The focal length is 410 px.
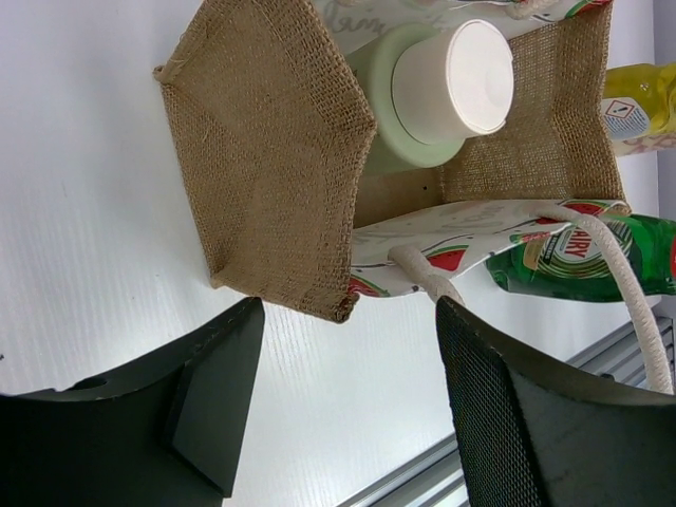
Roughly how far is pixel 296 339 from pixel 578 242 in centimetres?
26.1

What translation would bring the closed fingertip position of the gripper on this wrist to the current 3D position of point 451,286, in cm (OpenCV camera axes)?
(3.9, -0.7, 0.5)

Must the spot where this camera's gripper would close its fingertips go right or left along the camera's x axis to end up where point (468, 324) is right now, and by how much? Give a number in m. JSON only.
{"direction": "right", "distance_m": 0.033}

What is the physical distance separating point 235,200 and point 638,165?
0.618 meters

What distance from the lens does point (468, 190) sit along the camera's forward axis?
33.5 cm

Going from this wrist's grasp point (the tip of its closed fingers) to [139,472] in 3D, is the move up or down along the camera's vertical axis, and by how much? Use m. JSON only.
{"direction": "down", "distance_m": 0.017}

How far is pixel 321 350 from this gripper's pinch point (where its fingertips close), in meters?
0.182

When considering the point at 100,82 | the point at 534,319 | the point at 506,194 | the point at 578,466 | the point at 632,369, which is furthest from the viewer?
the point at 632,369

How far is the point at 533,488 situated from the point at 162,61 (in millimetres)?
276

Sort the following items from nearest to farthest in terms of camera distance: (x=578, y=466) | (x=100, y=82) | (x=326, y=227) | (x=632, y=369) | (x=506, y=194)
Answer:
1. (x=578, y=466)
2. (x=326, y=227)
3. (x=100, y=82)
4. (x=506, y=194)
5. (x=632, y=369)

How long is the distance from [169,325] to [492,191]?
24.8cm

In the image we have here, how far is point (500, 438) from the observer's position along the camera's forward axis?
0.086 m

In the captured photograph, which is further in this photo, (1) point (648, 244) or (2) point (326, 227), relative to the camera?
(1) point (648, 244)

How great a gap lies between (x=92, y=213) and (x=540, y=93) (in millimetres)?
279

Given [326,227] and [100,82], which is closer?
[326,227]

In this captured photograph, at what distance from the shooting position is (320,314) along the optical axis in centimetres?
14.4

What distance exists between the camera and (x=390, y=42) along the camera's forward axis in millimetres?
188

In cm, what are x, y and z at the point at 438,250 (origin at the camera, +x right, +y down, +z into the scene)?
(4.4, -0.2, 19.0)

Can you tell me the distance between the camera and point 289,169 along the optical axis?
6.88 inches

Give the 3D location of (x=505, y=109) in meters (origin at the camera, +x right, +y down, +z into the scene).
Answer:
(0.074, -0.066, 0.187)

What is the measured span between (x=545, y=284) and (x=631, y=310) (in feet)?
0.600

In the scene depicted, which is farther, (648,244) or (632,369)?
(632,369)

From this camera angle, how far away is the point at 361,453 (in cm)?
34.9

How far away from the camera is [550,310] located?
490 millimetres

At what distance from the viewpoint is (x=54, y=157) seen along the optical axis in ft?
0.727

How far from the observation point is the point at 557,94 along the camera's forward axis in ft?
0.813

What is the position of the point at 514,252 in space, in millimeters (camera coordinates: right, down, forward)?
(166, -1, 399)
